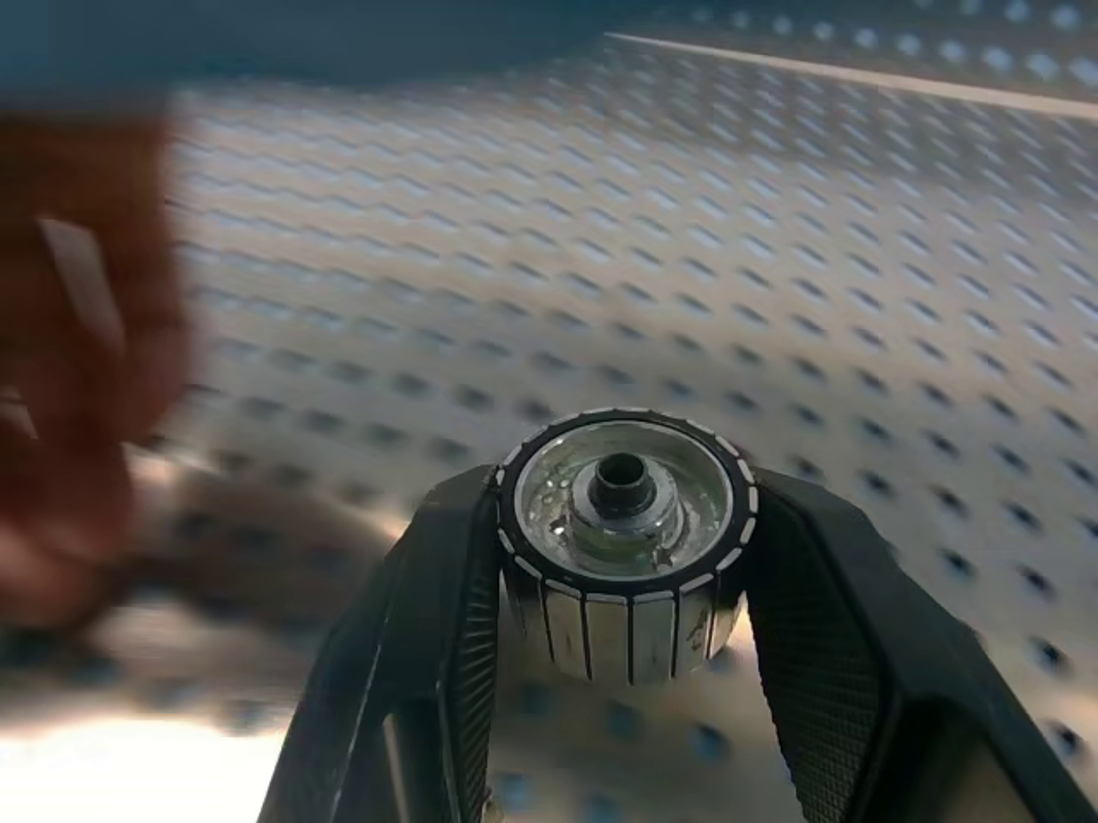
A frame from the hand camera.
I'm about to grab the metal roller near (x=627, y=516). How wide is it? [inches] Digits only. 1.2
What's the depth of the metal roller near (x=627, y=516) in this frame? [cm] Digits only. 8.6
